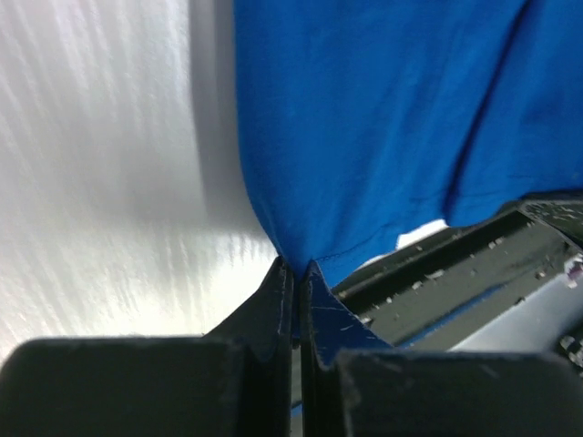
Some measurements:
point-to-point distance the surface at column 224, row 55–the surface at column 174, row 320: 102 mm
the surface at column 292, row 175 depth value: 141 mm
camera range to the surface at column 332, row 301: 101 mm
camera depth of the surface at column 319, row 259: 164 mm
